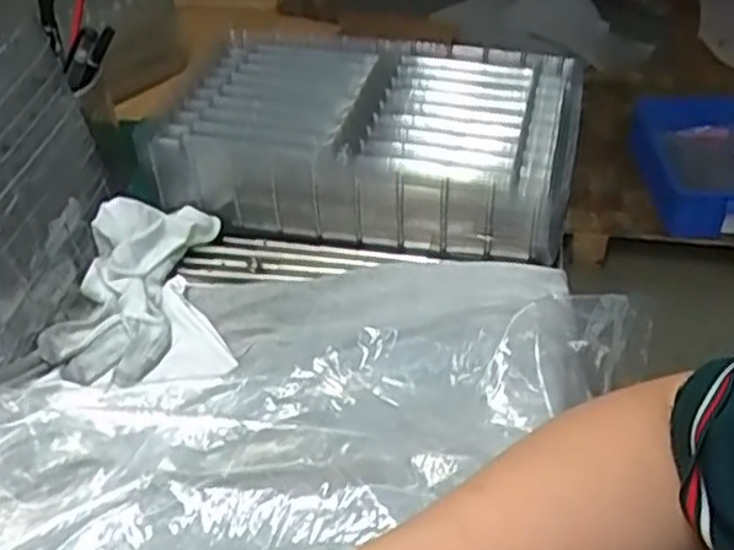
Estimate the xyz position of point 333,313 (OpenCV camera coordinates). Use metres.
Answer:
(-0.020, 0.023, 0.484)

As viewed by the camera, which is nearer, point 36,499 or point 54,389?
point 36,499

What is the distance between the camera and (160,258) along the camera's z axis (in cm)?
51.6

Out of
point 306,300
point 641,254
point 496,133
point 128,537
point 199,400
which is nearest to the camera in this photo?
point 128,537

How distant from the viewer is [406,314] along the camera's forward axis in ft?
1.559

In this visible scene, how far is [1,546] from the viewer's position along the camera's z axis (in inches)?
14.96

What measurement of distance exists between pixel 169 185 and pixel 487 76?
0.824 feet

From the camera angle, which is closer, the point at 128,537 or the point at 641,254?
the point at 128,537

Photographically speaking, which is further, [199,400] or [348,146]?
[348,146]

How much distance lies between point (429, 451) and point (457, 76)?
316 millimetres

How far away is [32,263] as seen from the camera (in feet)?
1.507

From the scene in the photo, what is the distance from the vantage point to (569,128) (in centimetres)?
59.0

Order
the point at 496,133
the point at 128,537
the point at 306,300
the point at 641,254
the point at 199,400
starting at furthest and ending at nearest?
the point at 641,254
the point at 496,133
the point at 306,300
the point at 199,400
the point at 128,537

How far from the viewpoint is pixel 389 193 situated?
50.9 cm

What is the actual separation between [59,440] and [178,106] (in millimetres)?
277

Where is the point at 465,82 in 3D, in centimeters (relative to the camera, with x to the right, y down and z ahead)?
(7.3, -14.3, 59.6)

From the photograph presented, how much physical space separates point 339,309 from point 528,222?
131mm

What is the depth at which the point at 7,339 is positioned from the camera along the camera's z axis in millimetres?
434

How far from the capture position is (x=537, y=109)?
566 millimetres

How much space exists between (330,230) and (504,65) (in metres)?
0.204

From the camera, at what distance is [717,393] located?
0.317 meters

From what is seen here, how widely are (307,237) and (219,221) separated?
0.061m

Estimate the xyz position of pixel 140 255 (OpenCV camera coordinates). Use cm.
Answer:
(-14.3, -1.2, 50.8)
